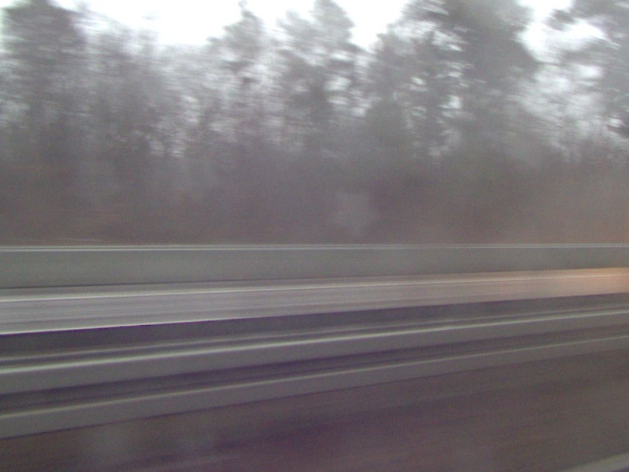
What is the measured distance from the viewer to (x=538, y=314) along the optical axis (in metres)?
4.89

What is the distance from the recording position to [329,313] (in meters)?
4.78

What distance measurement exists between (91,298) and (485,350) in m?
2.66

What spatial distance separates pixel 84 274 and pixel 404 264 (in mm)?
2118

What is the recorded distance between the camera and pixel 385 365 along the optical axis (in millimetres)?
4070

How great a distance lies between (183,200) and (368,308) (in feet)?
88.9

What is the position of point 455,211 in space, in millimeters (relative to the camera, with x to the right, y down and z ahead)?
(8352, -1372, 38500)

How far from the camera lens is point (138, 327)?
12.6 ft

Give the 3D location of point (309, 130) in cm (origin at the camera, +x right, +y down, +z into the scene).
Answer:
(-27, -510, 3227)

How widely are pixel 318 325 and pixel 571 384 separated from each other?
2456 mm

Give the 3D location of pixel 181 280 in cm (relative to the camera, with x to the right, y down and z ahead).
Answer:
(-74, 24, 352)

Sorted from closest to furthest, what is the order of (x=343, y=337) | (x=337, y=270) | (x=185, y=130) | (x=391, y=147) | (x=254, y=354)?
(x=254, y=354) < (x=343, y=337) < (x=337, y=270) < (x=185, y=130) < (x=391, y=147)

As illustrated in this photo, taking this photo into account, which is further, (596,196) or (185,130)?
(596,196)

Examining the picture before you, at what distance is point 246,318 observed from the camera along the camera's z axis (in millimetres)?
4428

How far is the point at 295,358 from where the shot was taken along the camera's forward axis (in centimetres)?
376

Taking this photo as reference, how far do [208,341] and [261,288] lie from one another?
0.44 m

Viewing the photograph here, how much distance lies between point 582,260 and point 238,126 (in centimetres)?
3083

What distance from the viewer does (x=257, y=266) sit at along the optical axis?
3.74 metres

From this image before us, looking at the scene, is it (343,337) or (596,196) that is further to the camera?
(596,196)

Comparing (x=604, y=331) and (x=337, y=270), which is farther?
(x=604, y=331)

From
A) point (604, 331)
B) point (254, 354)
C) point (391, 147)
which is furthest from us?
point (391, 147)

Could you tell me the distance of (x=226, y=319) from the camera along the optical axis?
4311 millimetres

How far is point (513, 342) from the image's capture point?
185 inches
